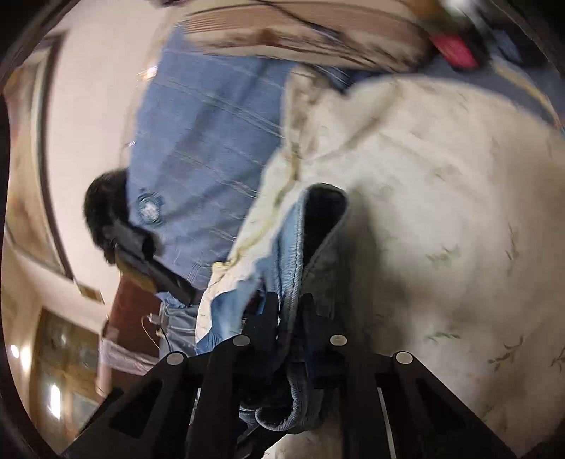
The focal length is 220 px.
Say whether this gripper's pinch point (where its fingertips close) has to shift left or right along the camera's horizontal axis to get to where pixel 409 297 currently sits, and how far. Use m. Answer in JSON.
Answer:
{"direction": "right", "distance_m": 0.074}

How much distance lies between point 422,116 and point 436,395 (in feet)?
0.556

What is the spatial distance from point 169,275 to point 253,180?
48.4 centimetres

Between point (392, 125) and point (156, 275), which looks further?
point (156, 275)

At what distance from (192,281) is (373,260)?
660 mm

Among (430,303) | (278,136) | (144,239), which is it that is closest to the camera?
(430,303)

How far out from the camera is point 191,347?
2.100 ft

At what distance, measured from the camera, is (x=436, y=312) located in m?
0.095

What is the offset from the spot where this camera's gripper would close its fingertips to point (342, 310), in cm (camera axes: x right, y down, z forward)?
(4.3, 1.9, 3.0)

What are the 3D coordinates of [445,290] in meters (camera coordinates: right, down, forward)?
(0.088, 0.027, 0.093)

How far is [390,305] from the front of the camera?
124 millimetres

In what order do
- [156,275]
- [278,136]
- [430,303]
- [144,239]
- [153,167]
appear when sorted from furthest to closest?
[156,275] > [144,239] > [153,167] > [278,136] > [430,303]

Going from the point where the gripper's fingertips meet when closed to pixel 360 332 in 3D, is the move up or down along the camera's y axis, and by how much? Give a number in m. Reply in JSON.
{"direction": "down", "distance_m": 0.029}

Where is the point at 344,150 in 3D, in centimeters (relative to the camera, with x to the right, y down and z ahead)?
(6.6, -10.2, 22.4)

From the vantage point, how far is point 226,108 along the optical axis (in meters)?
0.337

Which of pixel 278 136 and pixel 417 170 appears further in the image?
pixel 278 136

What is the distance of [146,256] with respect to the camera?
0.603m

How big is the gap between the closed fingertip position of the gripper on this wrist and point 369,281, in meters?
0.062

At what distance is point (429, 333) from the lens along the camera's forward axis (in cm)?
9.4

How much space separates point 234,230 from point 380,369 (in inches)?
18.93

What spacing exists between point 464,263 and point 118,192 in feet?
2.623

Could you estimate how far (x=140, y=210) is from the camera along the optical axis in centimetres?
54.4

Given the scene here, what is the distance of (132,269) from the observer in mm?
683

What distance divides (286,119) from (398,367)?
34.3cm

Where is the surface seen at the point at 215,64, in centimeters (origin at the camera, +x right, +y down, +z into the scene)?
(-13.1, -32.7, 28.8)

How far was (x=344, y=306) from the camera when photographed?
16.0 cm

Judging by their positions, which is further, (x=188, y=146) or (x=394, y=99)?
(x=188, y=146)
